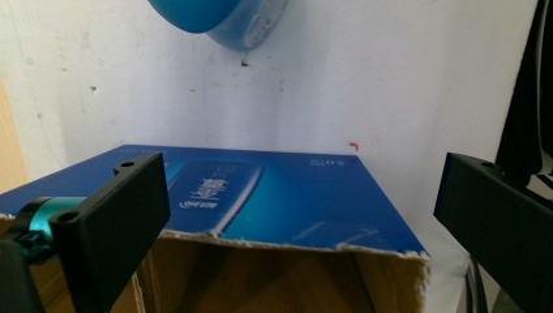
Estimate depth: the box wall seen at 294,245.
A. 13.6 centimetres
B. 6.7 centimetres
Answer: A. 13.6 centimetres
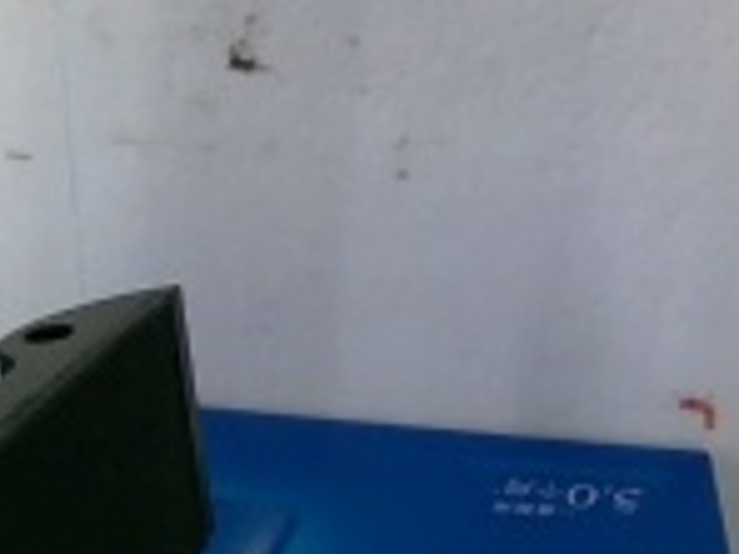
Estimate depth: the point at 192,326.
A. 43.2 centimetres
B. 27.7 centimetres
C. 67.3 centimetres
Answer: B. 27.7 centimetres
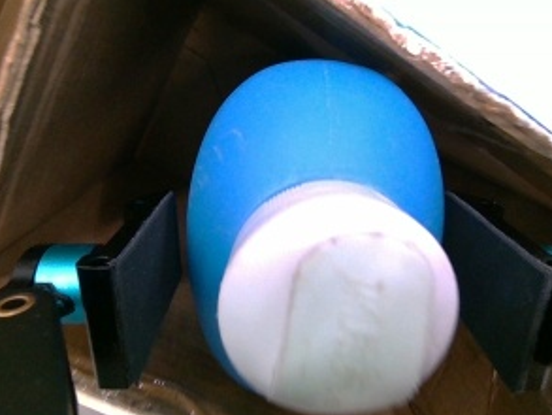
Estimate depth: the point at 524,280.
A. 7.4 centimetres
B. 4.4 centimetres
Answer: A. 7.4 centimetres
